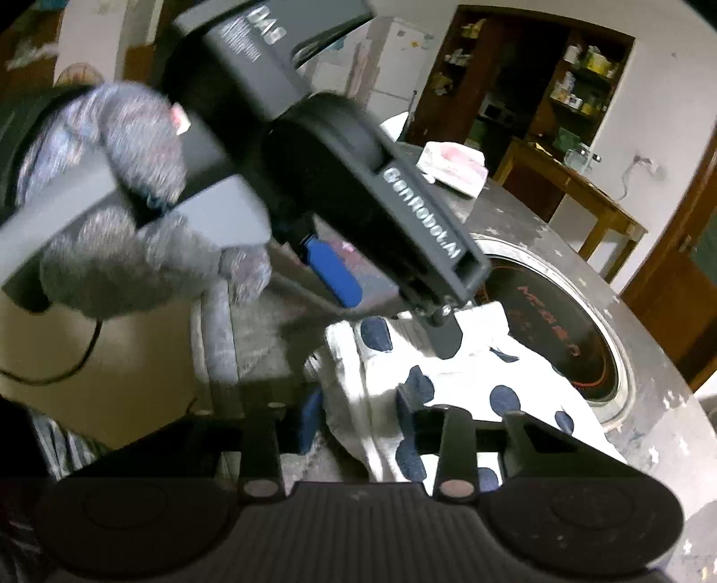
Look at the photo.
**Question:** Is the point at 435,66 further back in the scene than the garment at pixel 507,395?
**Answer:** Yes.

**Question:** Is the point at 410,356 further back in the scene than the point at 140,241?
**Answer:** Yes.

**Question:** Is the point at 542,283 further back in the scene than the point at 567,217?
**Answer:** No.

**Question:** Is the point at 582,110 further back in the scene than the point at 177,232?
**Answer:** Yes.

